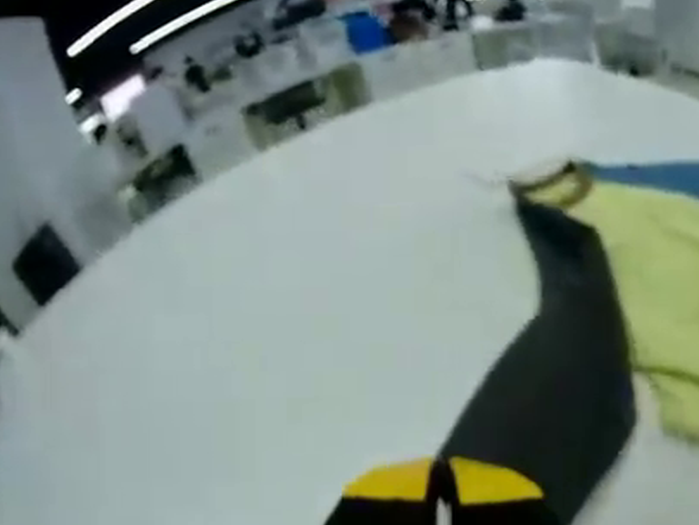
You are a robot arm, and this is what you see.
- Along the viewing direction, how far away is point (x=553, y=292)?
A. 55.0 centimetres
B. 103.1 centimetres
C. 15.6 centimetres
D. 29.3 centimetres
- D
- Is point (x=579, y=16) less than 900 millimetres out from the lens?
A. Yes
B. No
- B
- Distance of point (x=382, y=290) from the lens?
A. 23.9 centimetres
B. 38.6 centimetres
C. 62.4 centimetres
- B
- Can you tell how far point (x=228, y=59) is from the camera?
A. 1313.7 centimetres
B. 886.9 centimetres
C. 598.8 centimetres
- C
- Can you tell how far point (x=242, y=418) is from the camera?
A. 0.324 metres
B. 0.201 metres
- A
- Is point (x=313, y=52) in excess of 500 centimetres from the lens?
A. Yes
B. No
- B
